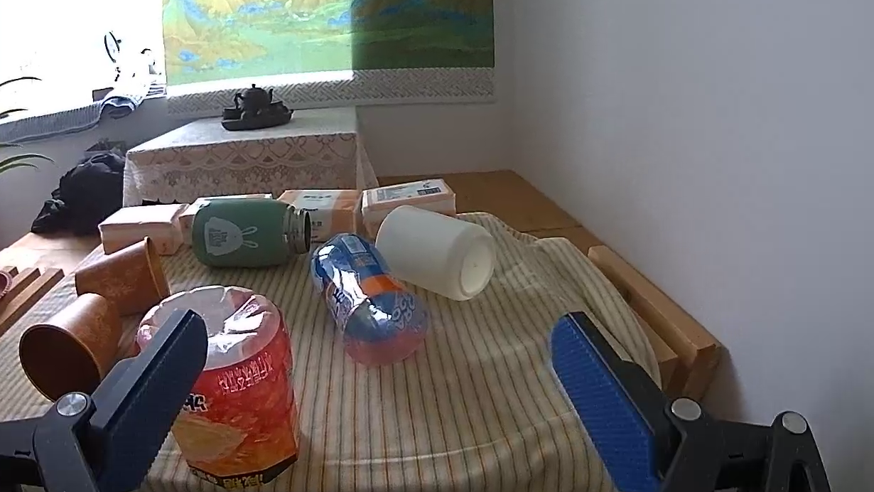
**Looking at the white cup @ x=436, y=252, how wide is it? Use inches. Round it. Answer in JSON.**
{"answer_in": 3}

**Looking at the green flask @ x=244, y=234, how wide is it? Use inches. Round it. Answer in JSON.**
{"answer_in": 3}

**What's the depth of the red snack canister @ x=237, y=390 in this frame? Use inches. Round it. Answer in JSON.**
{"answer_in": 7}

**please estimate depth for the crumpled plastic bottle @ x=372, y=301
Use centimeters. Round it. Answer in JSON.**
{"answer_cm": 30}

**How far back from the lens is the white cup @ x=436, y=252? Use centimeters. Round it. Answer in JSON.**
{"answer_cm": 38}

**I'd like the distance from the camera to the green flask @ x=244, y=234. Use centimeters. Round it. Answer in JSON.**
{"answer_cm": 45}

